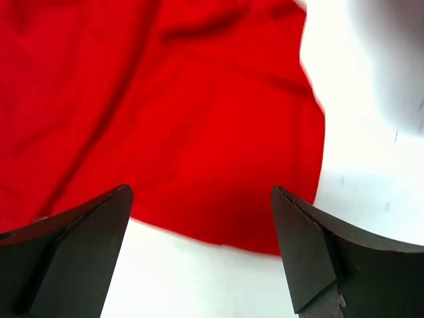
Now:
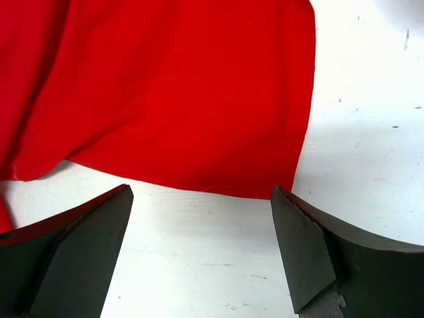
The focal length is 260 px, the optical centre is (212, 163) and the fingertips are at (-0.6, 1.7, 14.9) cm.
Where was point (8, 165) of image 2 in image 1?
[50, 207]
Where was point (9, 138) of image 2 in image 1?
[57, 184]
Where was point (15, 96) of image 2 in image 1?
[69, 150]
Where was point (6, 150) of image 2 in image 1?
[52, 193]
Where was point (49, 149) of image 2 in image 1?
[89, 196]
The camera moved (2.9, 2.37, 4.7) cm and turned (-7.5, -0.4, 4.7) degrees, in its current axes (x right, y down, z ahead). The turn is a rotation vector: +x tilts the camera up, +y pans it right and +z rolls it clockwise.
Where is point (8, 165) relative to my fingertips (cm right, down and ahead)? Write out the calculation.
Same point in image 1: (50, 207)
Lens distortion: small
Corrected for the turn = (50, 207) rotated by (7.5, 0.4, -4.7) degrees = (58, 185)
Parallax in x = 58 - 8 = 50 px
Pixels from centre = 58 - 212 = -154 px
Depth = (focal length · move right - pixels from centre · move ahead) / parallax = (260 · 2.9 - (-154) · 4.7) / 50 = (754 - (-723.8)) / 50 = 1477.8 / 50 = 29.6 cm
Right of the camera ≈ -23.5 cm
Down from the camera ≈ 0.3 cm
Offset = (right, down, depth) - fingertips = (-23.5, 0.3, 29.6) - (-0.6, 1.7, 14.9) = (-22.9, -1.4, 14.7) cm
Would the fingertips close on that exact spot? no
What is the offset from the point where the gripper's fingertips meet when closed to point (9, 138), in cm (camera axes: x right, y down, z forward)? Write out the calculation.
Same point in image 1: (57, 184)
Lens distortion: small
Corrected for the turn = (57, 184) rotated by (7.5, 0.4, -4.7) degrees = (61, 162)
Parallax in x = 61 - 9 = 52 px
Pixels from centre = 61 - 212 = -151 px
Depth = (focal length · move right - pixels from centre · move ahead) / parallax = (260 · 2.9 - (-151) · 4.7) / 52 = (754 - (-709.7)) / 52 = 1463.7 / 52 = 28.1 cm
Right of the camera ≈ -22.2 cm
Down from the camera ≈ -2.7 cm
Offset = (right, down, depth) - fingertips = (-22.2, -2.7, 28.1) - (-0.6, 1.7, 14.9) = (-21.6, -4.4, 13.2) cm
Would the fingertips close on that exact spot? no
